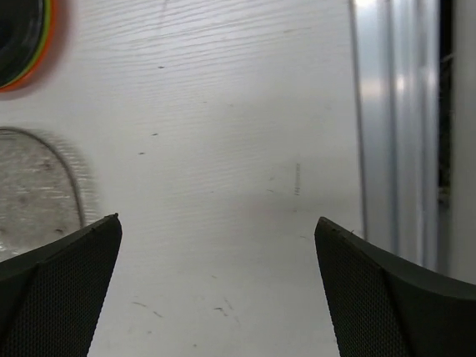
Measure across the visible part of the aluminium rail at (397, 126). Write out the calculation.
Physical size ~ 7.0 cm
Edges: (359, 127), (439, 125)
Size in the image = sqrt((439 - 359)**2 + (127 - 125)**2) = 80 px
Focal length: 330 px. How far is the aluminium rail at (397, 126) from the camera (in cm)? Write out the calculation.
Distance from the camera = focal length * physical size / size in the image = 330 * 7.0 / 80 = 28.9 cm
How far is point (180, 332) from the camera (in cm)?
34.7
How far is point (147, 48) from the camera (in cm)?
27.1
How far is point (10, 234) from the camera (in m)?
0.33
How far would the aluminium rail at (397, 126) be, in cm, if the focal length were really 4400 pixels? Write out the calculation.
Distance from the camera = focal length * physical size / size in the image = 4400 * 7.0 / 80 = 385.0 cm
